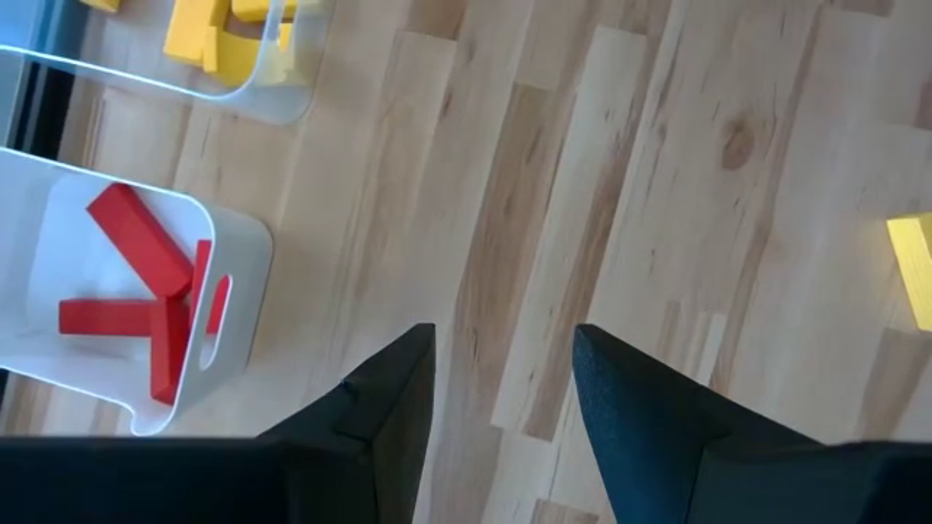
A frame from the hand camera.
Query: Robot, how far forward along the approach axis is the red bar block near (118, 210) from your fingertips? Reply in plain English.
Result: 8.8 inches along the approach axis.
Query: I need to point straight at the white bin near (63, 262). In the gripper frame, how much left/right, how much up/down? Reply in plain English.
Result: Move the gripper 12.3 inches to the left and 2.4 inches down.
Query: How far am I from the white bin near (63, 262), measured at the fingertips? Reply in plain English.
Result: 15.4 inches, roughly.
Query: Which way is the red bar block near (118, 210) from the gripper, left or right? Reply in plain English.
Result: Left, I think.
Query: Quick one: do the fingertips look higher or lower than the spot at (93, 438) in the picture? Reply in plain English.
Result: The fingertips are higher in the picture.
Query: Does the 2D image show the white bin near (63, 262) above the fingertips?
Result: Yes.
